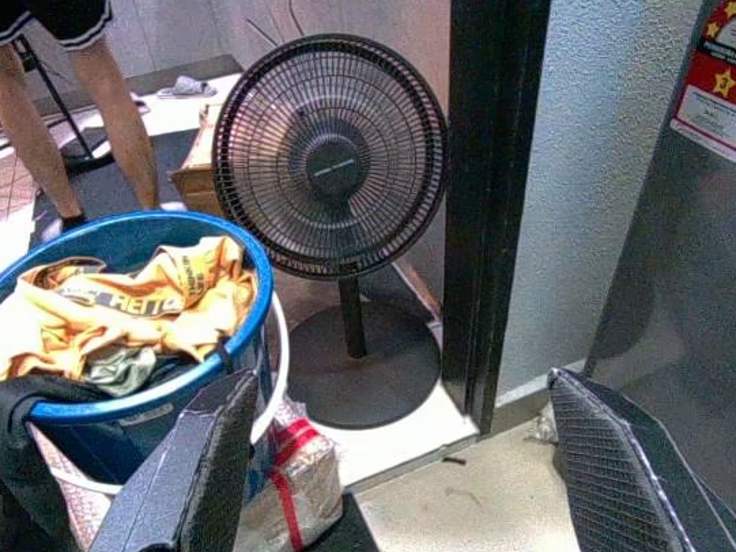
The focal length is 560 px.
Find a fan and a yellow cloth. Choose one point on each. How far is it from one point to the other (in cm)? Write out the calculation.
Fan: pixel (331, 161), depth ≈ 75.1 cm
Yellow cloth: pixel (188, 299), depth ≈ 55.5 cm
Difference in the image plane ≈ 24.1 cm
Depth difference = 75.1 - 55.5 = 19.6 cm
Straight-line distance = √(difference in the image plane² + depth difference²) = √(24.1² + 19.6²) = 31.1 cm
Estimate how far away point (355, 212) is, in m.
0.790
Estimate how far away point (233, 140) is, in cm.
72.5
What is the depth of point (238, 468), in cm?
9.5
